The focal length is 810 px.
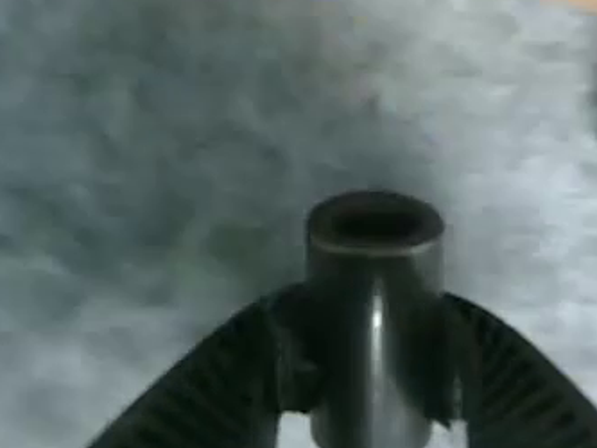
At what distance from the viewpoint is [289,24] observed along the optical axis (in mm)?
139

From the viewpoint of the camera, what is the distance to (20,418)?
5.75 inches

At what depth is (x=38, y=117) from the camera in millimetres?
144

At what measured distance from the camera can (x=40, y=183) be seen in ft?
0.47

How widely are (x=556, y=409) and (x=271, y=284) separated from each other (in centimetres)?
5.9

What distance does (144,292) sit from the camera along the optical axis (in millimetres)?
143

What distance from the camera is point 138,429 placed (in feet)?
0.31

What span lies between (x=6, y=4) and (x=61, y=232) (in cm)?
4.0

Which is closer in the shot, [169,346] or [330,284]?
[330,284]

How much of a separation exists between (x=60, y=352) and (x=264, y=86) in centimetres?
5.6

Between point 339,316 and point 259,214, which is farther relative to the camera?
point 259,214

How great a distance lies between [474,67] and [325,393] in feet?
0.20

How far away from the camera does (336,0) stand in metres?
0.14

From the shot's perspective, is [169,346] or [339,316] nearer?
[339,316]

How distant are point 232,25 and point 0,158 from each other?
4.5cm

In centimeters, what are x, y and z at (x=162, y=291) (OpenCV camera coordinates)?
(-2.3, 1.1, 14.3)

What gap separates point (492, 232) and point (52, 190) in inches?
2.95

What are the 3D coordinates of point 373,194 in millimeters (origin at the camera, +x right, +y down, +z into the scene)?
(11, -4, 114)

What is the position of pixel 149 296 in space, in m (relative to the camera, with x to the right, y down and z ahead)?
(-0.025, 0.012, 0.143)

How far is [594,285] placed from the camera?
0.14 metres

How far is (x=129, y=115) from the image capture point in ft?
0.47
